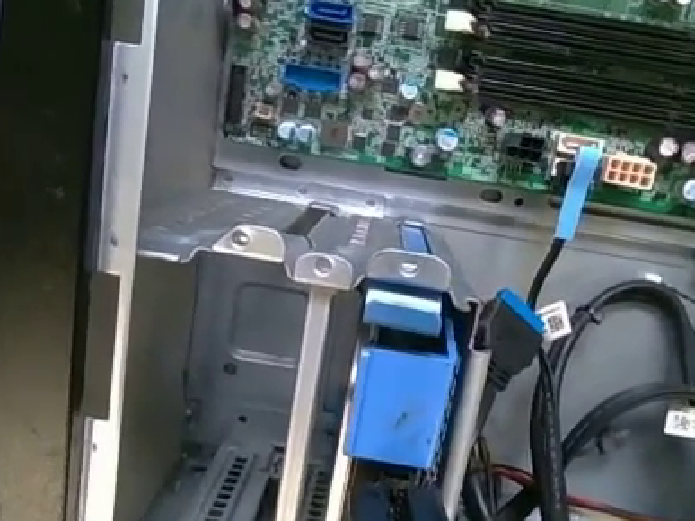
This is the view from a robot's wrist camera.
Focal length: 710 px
Q: Note to self: check how much farther the point at (x=564, y=85) is from the camera than the point at (x=45, y=182). A rough figure will do.
A: approx. 0.14 m
Q: Say the depth of the point at (x=232, y=132). A rough figure will do.
A: approx. 0.29 m
Q: Could you work out the distance between the point at (x=302, y=220) and the point at (x=45, y=182)? A rough figure will do.
A: approx. 0.10 m
Q: Are the camera and the point at (x=435, y=290) separated by more than 0.3 m?
A: nope
Q: nearer the camera? the point at (x=52, y=365) or the point at (x=302, y=220)
A: the point at (x=52, y=365)
Q: How long would a straight line from the point at (x=564, y=85) to the point at (x=223, y=381) be? A rough figure will do.
A: approx. 0.19 m
Q: Let me know the depth of the point at (x=223, y=381). A rough figure will do.
A: approx. 0.32 m
